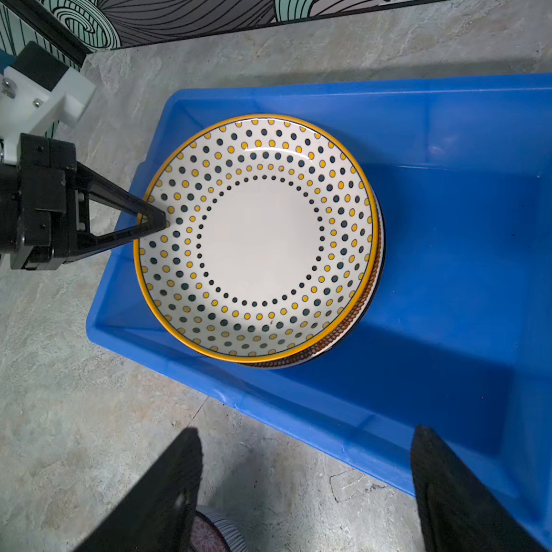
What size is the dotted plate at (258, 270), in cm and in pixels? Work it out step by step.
Actual size ~ 20.0 cm
Edges: (233, 361), (289, 117)
Size in pixels = sqrt((289 - 233)**2 + (361 - 117)**2) = 250 px
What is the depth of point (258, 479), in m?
0.30
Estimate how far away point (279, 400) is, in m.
0.23
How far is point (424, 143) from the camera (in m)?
0.27
